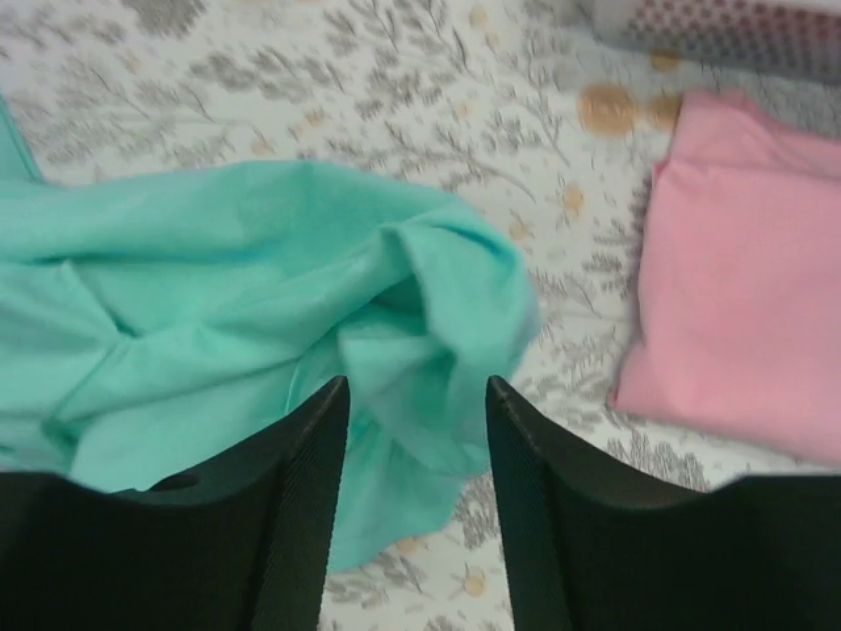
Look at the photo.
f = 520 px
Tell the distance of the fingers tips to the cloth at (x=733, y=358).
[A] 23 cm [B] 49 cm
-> A
